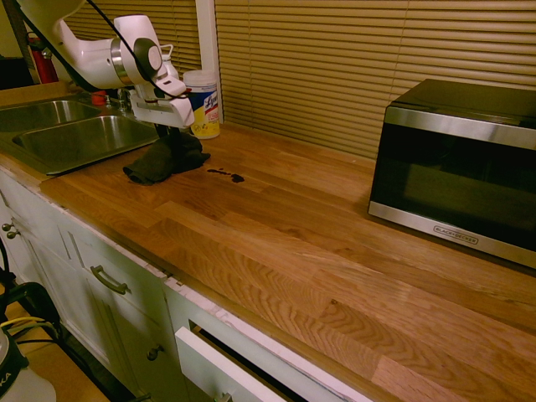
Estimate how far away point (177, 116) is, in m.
0.80
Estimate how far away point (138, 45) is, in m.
0.66
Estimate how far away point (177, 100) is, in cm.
77.9
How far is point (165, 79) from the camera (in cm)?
78.7
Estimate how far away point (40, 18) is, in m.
0.52
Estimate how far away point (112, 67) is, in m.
0.66
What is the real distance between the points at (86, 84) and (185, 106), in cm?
20.8
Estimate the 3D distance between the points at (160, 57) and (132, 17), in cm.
9.2
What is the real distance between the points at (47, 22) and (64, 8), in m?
0.06
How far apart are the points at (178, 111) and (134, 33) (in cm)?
18.1
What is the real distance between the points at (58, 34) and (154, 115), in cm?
29.7
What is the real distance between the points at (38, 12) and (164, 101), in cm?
30.4
